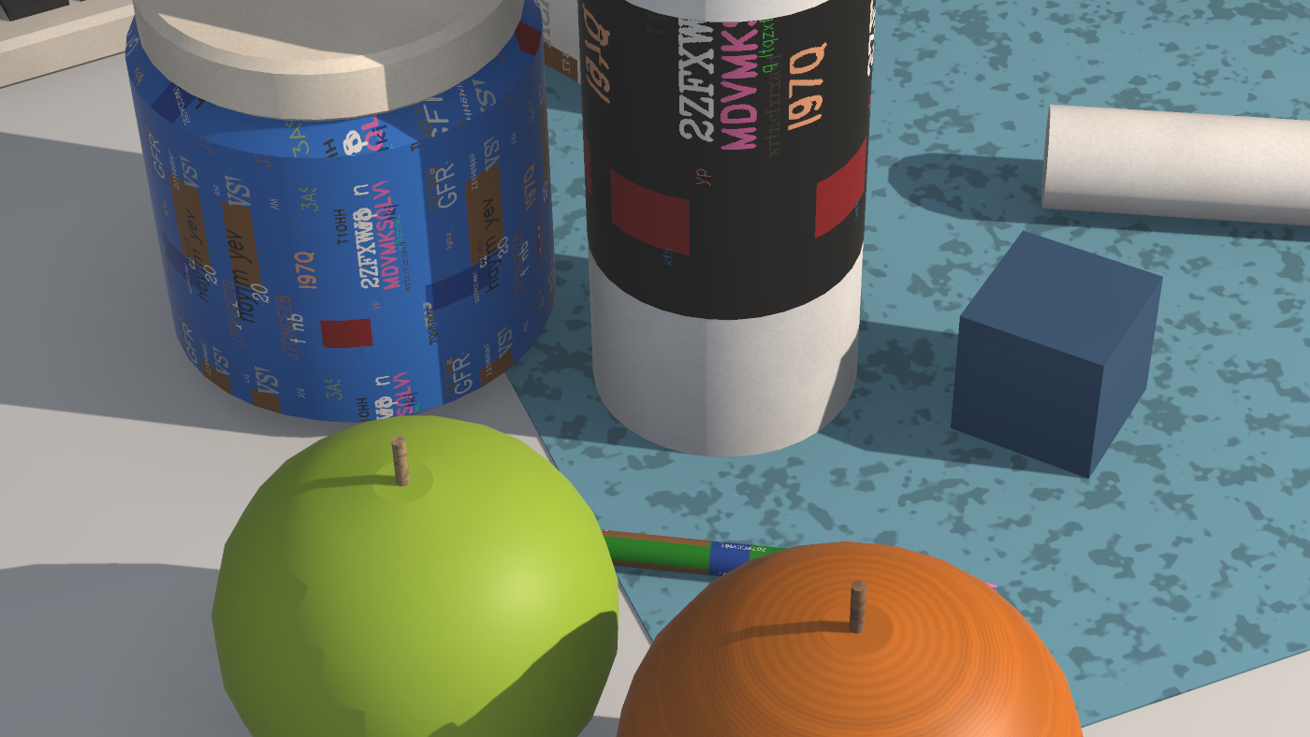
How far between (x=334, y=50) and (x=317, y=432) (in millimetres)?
100

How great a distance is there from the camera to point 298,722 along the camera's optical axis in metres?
0.472

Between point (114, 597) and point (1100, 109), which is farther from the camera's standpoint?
point (1100, 109)

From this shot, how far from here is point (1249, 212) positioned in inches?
24.65

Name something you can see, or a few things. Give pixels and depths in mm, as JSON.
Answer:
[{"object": "block", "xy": [1055, 353], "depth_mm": 556}]

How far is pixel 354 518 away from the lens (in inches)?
18.57

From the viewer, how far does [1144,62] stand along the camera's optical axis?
687 mm

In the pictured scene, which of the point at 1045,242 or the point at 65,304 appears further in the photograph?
the point at 65,304

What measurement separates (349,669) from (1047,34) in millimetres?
314

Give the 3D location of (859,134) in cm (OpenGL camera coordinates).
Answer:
(4.2, 4.8, -54.2)

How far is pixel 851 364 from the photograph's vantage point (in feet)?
1.927

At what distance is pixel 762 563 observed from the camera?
1.513ft

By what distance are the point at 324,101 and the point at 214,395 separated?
0.098 metres

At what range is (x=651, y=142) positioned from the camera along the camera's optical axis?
0.528 metres

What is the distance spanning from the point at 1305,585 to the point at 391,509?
19.9 centimetres

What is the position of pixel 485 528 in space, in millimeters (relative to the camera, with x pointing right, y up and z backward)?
(-30, -29, -472)

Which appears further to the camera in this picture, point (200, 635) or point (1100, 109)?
point (1100, 109)

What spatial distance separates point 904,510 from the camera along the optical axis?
56.8cm
